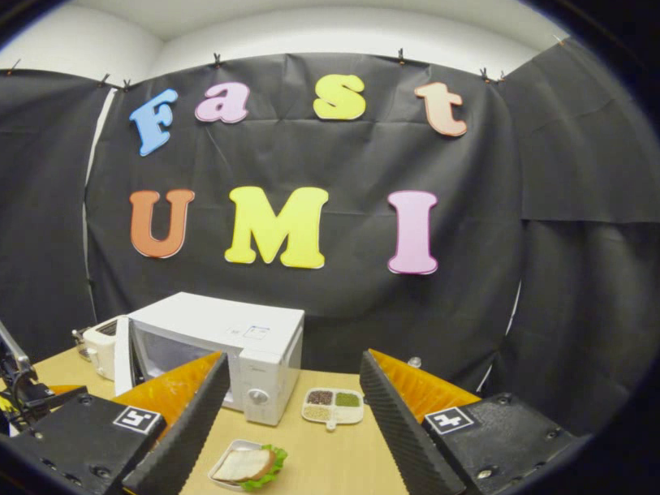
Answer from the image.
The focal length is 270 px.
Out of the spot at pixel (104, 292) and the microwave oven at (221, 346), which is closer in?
Depth-wise, of the spot at pixel (104, 292) and the microwave oven at (221, 346), the nearer is the microwave oven at (221, 346).
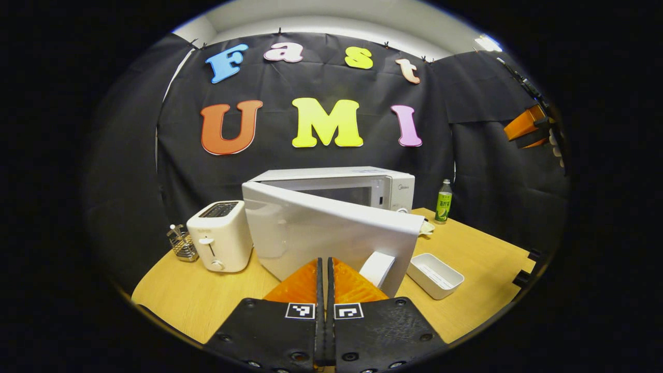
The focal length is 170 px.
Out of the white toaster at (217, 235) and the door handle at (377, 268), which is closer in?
Depth-wise, of the white toaster at (217, 235) and the door handle at (377, 268), the nearer is the door handle.
